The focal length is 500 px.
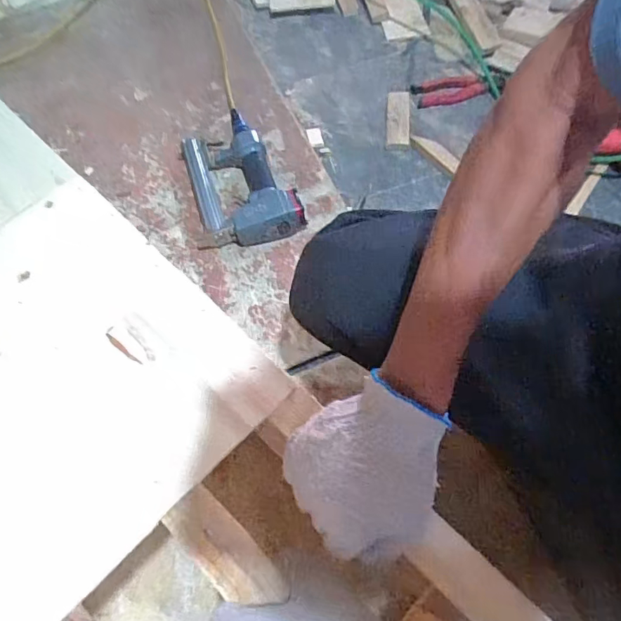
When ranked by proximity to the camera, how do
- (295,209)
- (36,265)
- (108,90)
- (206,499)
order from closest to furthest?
(206,499) → (36,265) → (295,209) → (108,90)

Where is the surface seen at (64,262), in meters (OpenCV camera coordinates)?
(-0.227, -0.044, 0.463)

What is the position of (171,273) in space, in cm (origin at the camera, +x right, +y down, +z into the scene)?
(-12.6, -3.3, 45.5)

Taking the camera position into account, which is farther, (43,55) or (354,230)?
(43,55)

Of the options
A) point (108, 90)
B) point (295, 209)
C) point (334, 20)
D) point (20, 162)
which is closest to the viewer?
point (20, 162)

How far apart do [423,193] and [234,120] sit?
14.11 inches

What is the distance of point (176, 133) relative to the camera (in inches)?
36.02

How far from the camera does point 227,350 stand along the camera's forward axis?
16.40 inches

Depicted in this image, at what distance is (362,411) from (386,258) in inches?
6.90

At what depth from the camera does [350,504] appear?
326 millimetres

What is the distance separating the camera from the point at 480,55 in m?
0.971

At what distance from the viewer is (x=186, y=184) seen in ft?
2.773

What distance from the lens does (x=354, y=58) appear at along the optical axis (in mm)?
1003

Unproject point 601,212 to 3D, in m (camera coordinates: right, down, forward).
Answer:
(0.472, -0.159, 0.813)

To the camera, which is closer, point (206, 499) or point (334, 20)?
point (206, 499)

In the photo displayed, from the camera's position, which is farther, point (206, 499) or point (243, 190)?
point (243, 190)

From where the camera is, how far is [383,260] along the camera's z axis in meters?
0.483

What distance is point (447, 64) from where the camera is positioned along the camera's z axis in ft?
3.192

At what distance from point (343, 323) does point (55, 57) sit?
919mm

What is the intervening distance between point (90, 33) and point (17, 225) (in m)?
0.743

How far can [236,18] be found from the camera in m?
1.071

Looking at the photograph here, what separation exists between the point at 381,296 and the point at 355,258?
1.85 inches

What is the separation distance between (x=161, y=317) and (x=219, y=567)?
204 mm
